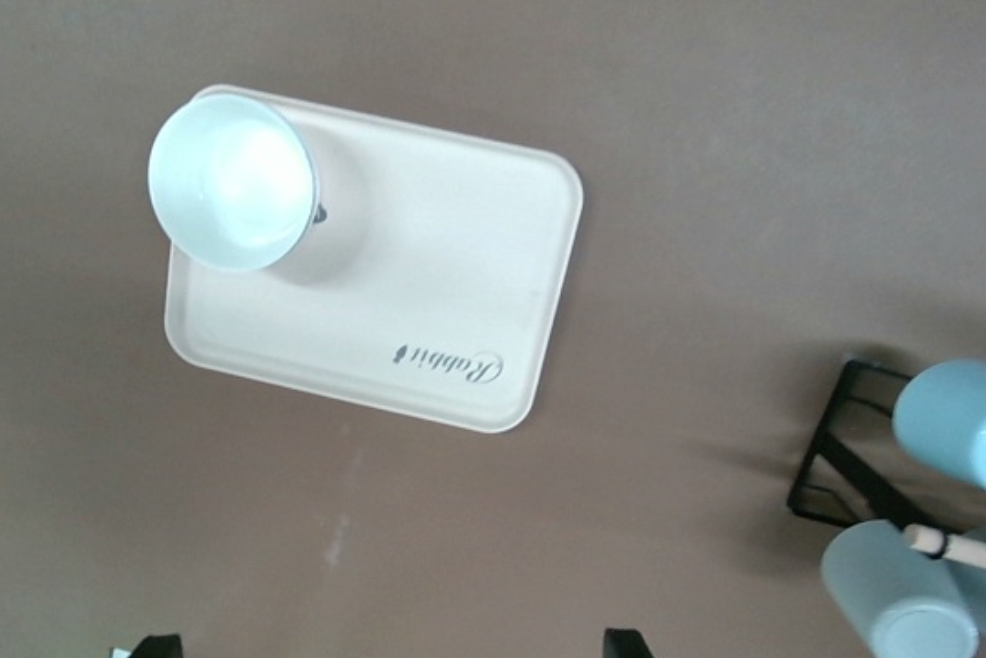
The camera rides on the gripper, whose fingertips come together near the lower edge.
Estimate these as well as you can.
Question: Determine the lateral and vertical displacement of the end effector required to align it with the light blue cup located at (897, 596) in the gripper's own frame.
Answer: right: 28.2 cm; down: 9.1 cm

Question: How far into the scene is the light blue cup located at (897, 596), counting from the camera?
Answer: 41.8 cm

